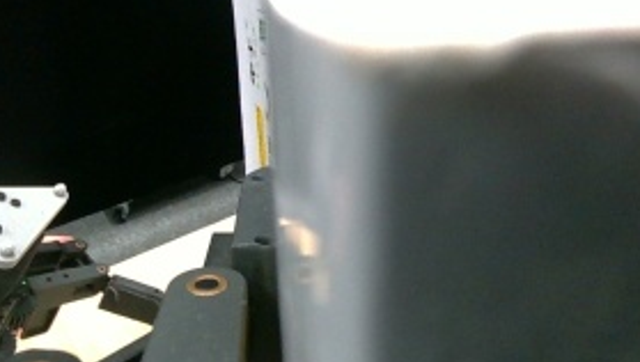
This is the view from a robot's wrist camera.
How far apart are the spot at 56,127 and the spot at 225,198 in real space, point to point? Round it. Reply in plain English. 0.7 meters
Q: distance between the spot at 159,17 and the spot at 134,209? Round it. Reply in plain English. roughly 0.7 meters
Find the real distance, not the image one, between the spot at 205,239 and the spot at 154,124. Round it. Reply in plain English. approx 1.0 meters
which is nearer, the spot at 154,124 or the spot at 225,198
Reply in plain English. Should be the spot at 154,124.
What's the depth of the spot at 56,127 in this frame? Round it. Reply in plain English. Somewhere near 1.2 meters.
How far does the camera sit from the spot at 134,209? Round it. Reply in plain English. Roughly 1.7 meters from the viewpoint.
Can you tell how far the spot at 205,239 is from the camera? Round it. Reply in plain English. Estimated at 0.5 meters.
